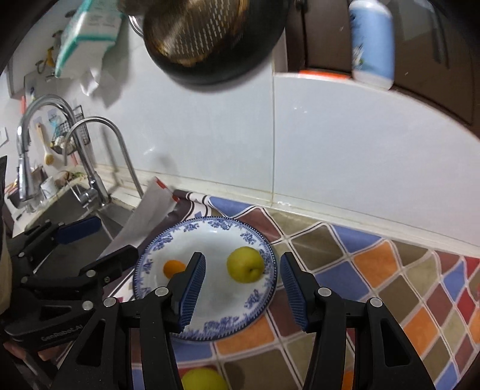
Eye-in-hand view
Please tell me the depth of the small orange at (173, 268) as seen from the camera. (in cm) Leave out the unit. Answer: 24
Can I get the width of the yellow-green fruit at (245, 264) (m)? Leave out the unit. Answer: 0.05
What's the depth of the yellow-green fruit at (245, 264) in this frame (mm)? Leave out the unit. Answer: 222
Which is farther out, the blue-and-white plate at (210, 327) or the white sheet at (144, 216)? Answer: white sheet
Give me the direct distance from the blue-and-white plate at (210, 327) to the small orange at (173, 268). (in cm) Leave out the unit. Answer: 10
